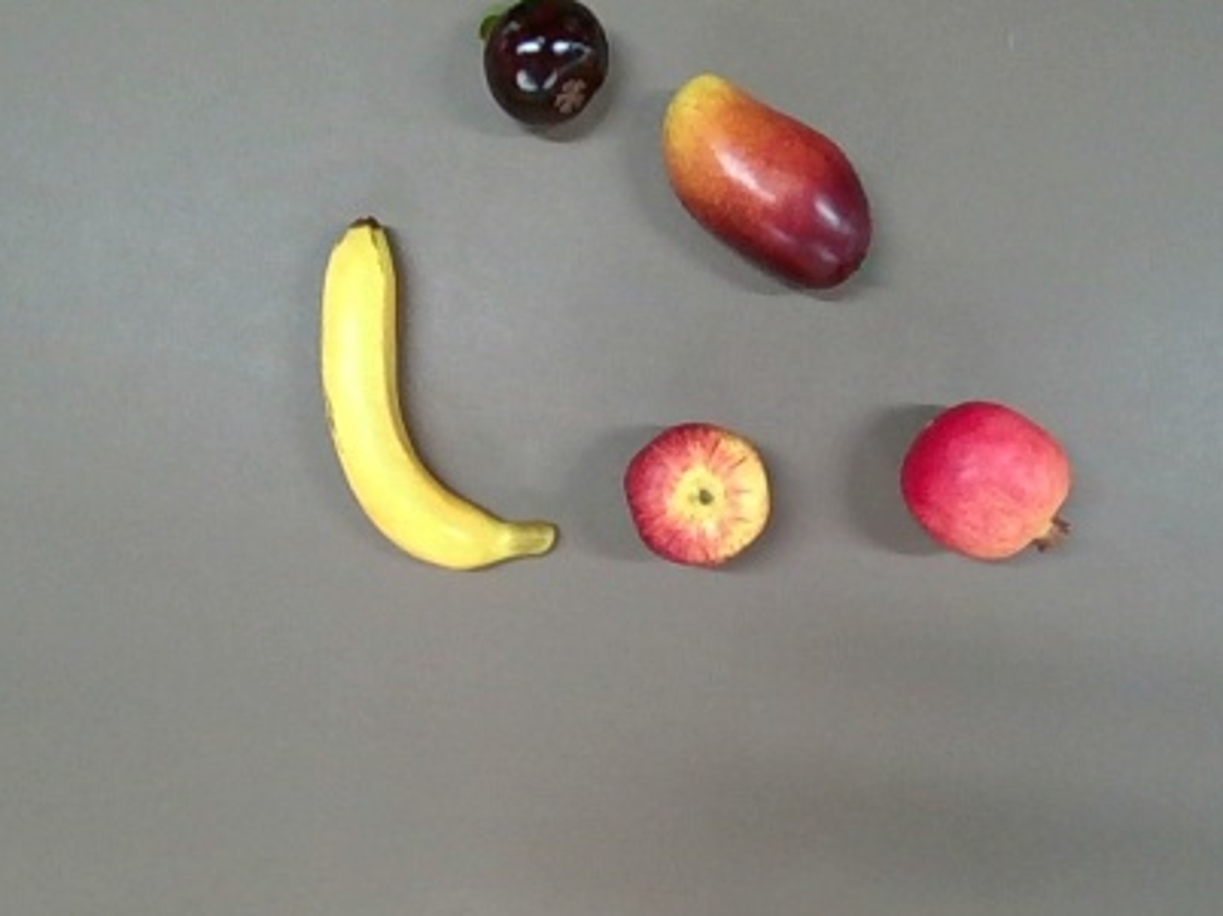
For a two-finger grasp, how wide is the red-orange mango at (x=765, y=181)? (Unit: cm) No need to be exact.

7 centimetres

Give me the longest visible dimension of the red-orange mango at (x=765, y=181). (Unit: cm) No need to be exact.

12 centimetres

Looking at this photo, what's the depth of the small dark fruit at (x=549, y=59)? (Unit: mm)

560 millimetres

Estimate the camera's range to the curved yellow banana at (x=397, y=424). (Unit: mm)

605 millimetres

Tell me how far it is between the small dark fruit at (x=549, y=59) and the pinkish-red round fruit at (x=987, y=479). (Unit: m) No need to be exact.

0.29 metres

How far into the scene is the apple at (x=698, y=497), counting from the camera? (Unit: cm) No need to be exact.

57 centimetres

